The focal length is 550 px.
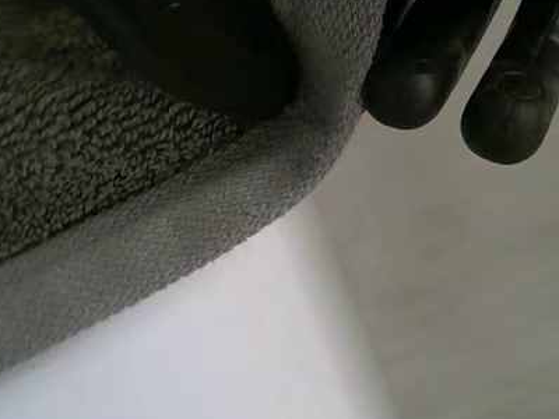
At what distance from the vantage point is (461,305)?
559 mm

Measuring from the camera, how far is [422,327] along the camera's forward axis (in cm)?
58.2

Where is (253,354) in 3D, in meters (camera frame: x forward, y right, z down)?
(0.533, -0.023, 0.135)

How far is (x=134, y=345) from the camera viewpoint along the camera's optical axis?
41.3 cm

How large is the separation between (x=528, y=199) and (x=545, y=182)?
22mm

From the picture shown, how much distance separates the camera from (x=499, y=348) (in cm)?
54.9

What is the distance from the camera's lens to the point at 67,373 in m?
0.363

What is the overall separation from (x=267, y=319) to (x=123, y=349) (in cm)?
19.6

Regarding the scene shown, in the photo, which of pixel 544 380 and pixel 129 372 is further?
pixel 544 380

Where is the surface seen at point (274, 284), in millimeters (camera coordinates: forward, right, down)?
(607, -4, 80)

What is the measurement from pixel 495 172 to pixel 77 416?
1.324 feet

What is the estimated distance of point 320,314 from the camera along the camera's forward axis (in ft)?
2.070

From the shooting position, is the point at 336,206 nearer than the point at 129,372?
No

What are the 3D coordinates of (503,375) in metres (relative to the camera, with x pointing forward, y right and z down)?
(0.553, 0.228, 0.168)

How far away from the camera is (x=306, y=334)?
0.633m

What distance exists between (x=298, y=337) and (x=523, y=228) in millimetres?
266

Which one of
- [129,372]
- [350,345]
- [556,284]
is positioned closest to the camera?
[129,372]

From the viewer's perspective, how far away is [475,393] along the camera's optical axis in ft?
1.869

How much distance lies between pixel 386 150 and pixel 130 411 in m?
0.334

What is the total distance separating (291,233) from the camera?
0.628m

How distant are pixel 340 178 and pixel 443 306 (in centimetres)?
17.2

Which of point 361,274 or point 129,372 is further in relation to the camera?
point 361,274

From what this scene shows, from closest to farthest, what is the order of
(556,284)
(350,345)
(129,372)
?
1. (129,372)
2. (556,284)
3. (350,345)
